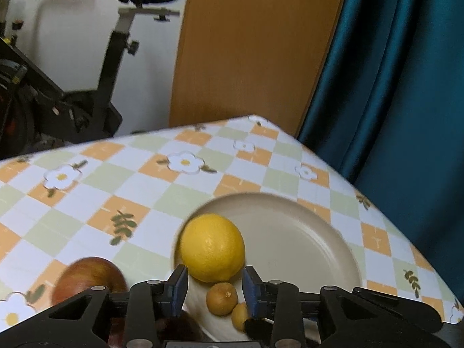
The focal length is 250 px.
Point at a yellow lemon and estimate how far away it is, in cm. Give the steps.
Position in the image: (212, 247)
Edges: (212, 213), (212, 282)
Span in pixels = 282 - 213 = 69 px
Real span ≈ 5.8 cm
Depth = focal length * real span / span in pixels = 250 * 5.8 / 69 = 21.0 cm
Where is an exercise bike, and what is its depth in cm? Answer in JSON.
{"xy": [22, 105], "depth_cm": 73.1}
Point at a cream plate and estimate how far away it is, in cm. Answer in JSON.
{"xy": [290, 245], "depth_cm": 27.1}
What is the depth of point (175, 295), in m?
0.11
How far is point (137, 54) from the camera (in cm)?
91.6
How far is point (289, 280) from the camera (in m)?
0.24
